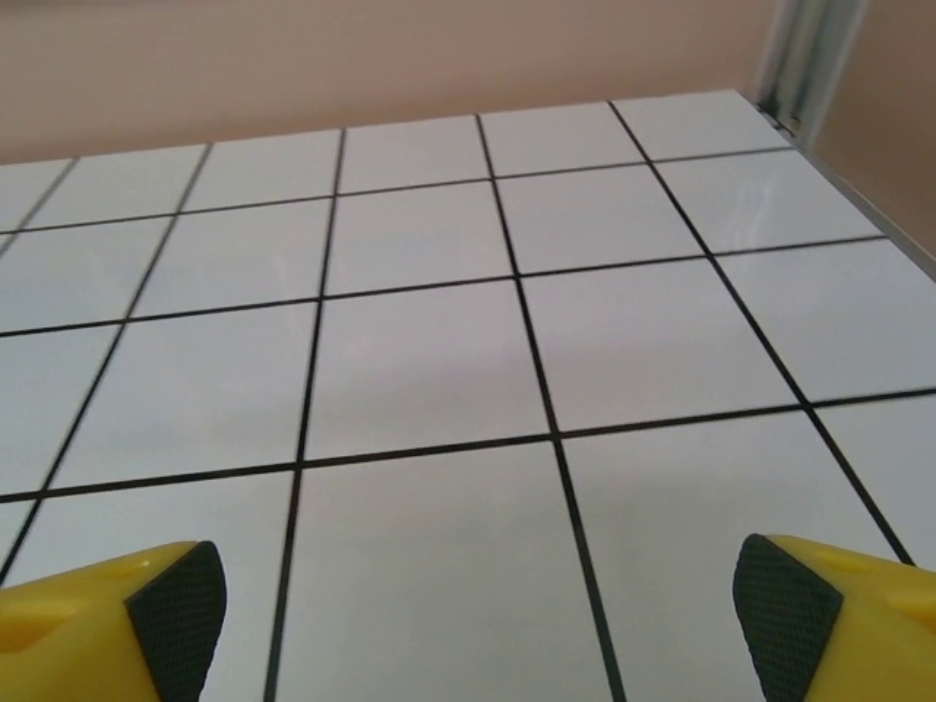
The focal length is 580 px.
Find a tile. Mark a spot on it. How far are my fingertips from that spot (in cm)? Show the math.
Where the fingertips would meet: pixel (480, 570), depth ≈ 9.3 cm
Tile: pixel (436, 588), depth ≈ 18.7 cm
Forward = object depth - fingertip depth = 18.7 - 9.3 = 9.4 cm
Right of the fingertips ≈ -1.2 cm
Down from the fingertips ≈ 4.1 cm
Straight-line distance = sqrt(forward^2 + right^2 + down^2) = sqrt(9.4^2 + (-1.2)^2 + 4.1^2) = 10.3 cm
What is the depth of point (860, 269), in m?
0.28
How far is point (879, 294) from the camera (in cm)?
27.1
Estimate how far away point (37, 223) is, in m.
0.36
